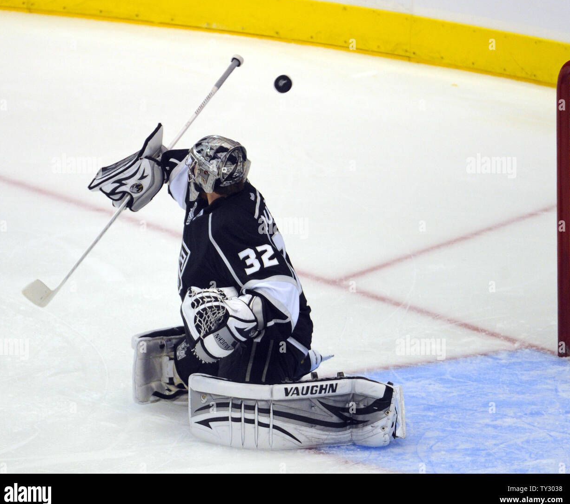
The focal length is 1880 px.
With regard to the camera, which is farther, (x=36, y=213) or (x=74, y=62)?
(x=74, y=62)

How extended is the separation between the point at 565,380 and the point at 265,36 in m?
9.02

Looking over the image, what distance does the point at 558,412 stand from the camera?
19.4 feet

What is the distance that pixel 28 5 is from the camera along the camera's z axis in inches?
591

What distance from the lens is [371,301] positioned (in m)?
7.80

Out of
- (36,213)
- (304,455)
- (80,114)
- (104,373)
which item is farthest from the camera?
(80,114)

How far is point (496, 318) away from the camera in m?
7.62

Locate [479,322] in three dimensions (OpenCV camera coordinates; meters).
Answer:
(0.78, 0.28, 7.53)

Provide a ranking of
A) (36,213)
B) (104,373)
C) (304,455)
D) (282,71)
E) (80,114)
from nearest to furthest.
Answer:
(304,455)
(104,373)
(36,213)
(80,114)
(282,71)

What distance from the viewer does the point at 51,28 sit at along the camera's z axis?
14597 mm

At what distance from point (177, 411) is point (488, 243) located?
361 cm

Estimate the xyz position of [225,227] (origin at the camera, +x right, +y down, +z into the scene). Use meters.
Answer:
(-0.17, -0.07, 5.28)

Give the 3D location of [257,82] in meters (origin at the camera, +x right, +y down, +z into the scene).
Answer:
(-0.20, -1.23, 13.62)

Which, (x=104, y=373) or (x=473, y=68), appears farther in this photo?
(x=473, y=68)

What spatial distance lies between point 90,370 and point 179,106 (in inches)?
244

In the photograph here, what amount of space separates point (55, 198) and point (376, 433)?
4489mm

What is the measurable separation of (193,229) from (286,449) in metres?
0.72

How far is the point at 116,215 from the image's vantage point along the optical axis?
633 centimetres

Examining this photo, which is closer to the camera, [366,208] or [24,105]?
[366,208]

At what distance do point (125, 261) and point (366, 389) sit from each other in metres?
3.15

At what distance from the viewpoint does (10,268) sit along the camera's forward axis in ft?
25.9

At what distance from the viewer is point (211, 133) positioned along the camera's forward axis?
1169cm

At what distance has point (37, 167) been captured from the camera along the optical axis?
1019cm
